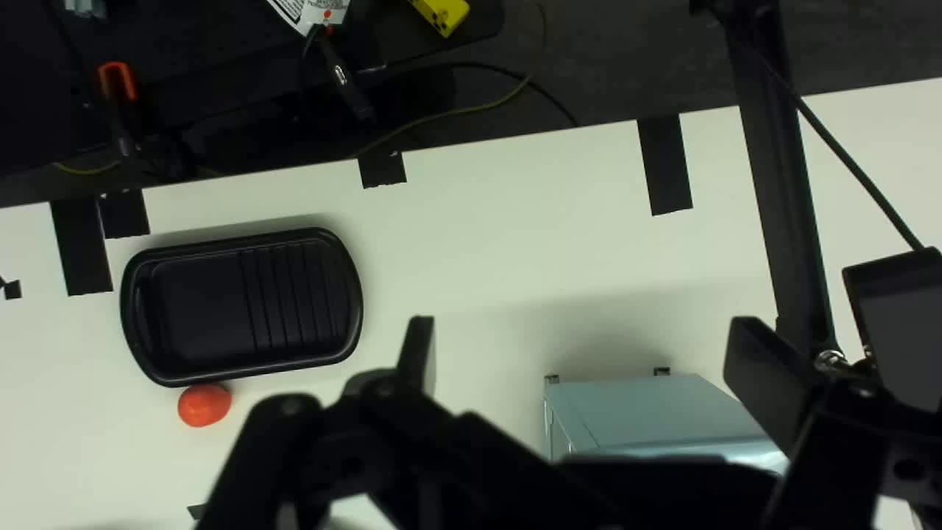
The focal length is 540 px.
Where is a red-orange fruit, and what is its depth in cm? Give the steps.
Location: (204, 405)
Opposite edges: (204, 383), (207, 426)
Apparent size = √((207 - 204)² + (426 - 383)²) = 43 px
True size ≈ 4.7 cm
Depth = focal length · true size / apparent size = 540 · 4.7 / 43 = 59.0 cm
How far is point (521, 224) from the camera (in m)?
0.628
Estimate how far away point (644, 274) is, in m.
0.641
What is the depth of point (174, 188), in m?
0.609
